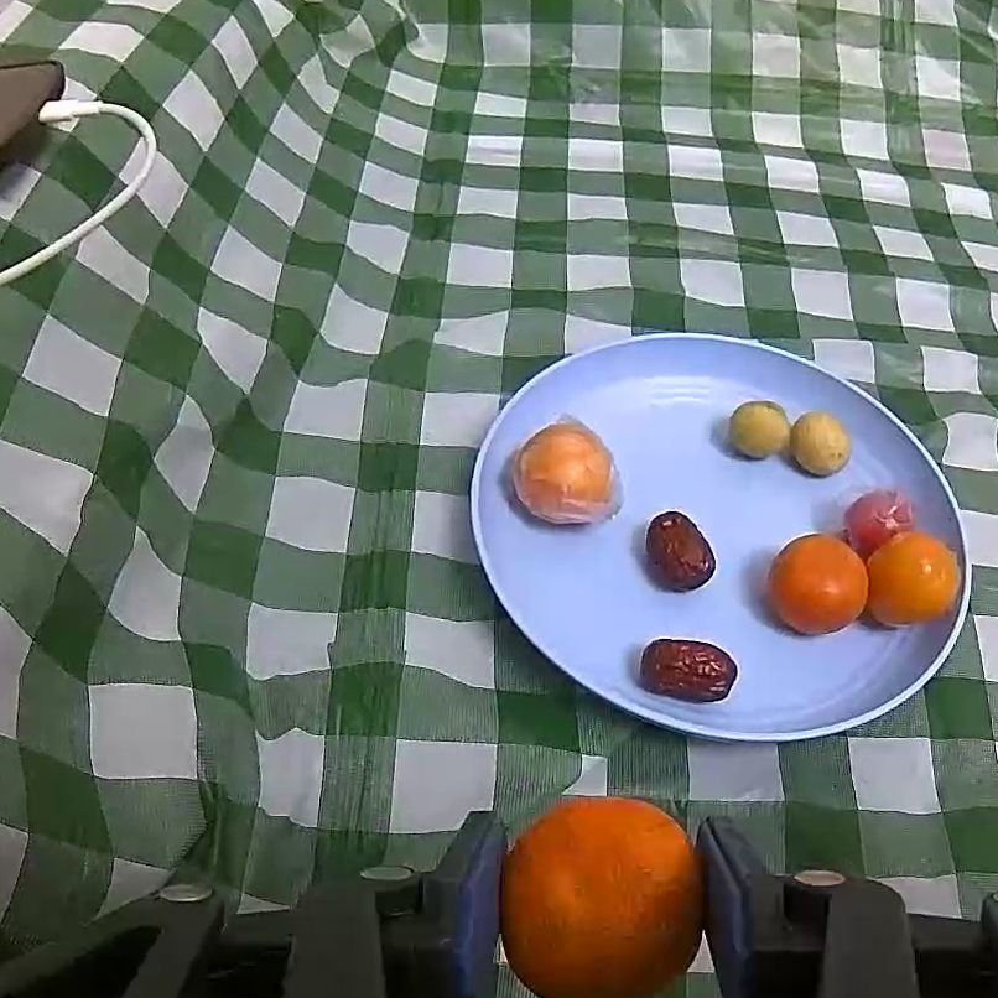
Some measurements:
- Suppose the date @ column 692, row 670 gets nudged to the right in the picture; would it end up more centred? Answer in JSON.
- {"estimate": "no"}
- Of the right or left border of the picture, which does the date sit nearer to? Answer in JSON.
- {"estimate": "right"}
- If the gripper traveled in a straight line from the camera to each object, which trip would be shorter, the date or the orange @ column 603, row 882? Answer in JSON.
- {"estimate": "the orange"}
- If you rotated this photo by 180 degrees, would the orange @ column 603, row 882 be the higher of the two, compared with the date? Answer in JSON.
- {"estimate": "yes"}
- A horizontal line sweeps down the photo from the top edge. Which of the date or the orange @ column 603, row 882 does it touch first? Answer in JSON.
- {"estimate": "the date"}
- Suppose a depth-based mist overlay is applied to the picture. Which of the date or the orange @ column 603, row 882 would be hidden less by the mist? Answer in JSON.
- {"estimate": "the orange"}
